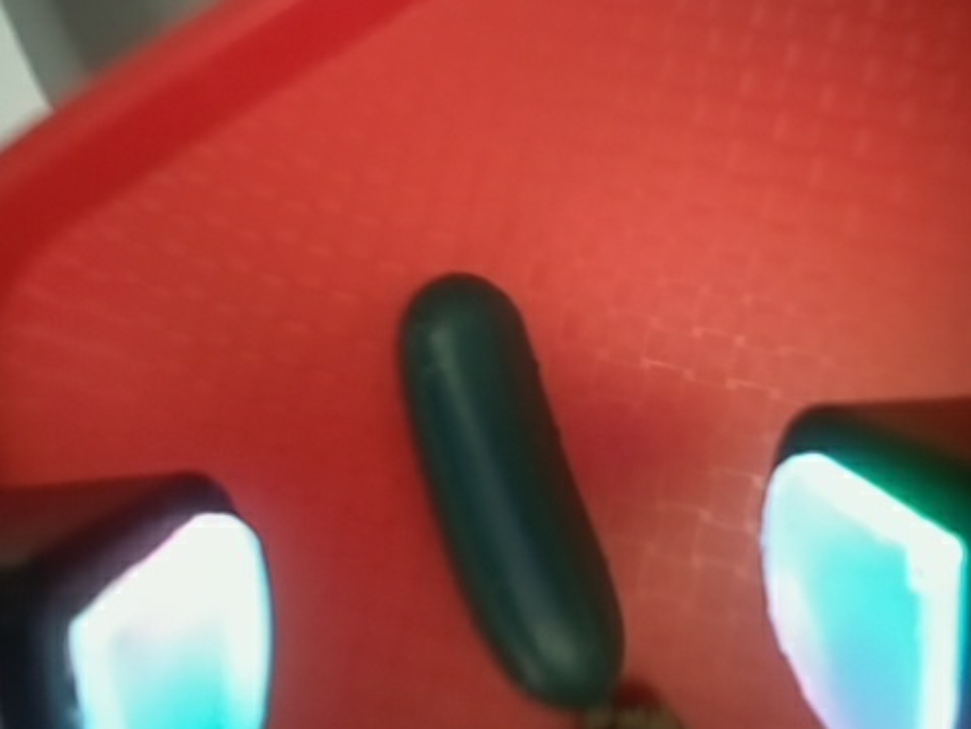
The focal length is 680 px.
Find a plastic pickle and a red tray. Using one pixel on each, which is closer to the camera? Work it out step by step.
Plastic pickle: pixel (501, 483), depth: about 10.8 cm
Red tray: pixel (816, 79), depth: about 13.6 cm
Depths: 10.8 < 13.6
Answer: plastic pickle
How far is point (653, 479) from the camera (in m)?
0.126
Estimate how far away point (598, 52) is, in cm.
14.1
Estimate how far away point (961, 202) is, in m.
0.130
